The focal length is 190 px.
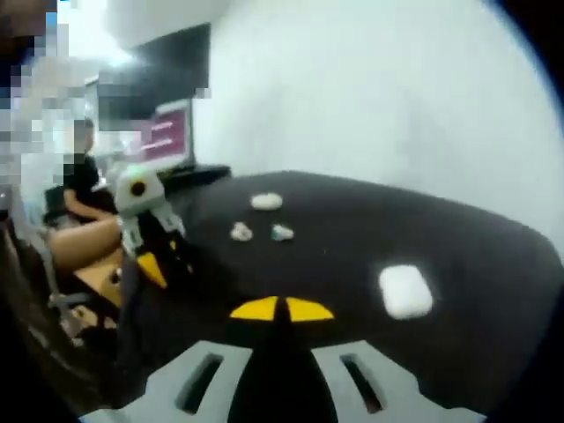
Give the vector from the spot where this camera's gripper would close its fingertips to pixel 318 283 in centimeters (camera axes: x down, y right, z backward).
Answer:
(1.4, 2.4, -4.3)

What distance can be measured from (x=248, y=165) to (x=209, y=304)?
1.111 metres

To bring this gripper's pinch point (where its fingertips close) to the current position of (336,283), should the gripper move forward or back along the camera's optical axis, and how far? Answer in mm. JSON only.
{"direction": "forward", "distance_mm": 40}

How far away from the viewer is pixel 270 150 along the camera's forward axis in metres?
0.969

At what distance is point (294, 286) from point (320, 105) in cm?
69.7

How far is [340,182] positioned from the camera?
0.587m

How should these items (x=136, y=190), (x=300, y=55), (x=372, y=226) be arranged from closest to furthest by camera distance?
(x=136, y=190)
(x=372, y=226)
(x=300, y=55)

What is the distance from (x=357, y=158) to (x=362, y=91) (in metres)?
0.246

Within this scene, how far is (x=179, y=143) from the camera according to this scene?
0.642 m

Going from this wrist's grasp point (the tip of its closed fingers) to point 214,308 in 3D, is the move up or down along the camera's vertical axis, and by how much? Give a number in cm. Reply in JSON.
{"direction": "down", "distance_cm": 3.0}

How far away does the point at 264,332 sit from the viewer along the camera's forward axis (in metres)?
0.067

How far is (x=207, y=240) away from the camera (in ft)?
0.877

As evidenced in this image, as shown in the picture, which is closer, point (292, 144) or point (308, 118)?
point (308, 118)

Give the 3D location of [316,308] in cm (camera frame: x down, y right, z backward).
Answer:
(5.4, 1.9, -9.3)

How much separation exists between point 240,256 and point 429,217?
1.157 ft

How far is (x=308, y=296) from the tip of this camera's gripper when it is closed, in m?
0.036

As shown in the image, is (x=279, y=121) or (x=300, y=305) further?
(x=279, y=121)

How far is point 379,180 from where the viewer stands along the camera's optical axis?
564 mm

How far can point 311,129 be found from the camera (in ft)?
2.359

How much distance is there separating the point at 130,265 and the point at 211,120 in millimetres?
1608

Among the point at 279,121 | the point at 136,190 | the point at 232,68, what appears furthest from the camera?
the point at 232,68

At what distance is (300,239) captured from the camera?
0.845 ft

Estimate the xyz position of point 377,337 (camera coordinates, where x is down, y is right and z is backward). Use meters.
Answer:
(0.092, 0.070, -0.102)

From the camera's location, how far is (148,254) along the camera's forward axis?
167 millimetres

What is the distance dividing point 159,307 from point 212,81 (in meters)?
1.732

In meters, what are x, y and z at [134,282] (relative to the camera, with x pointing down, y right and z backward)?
(0.085, -0.181, -0.163)

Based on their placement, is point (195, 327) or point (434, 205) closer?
point (195, 327)
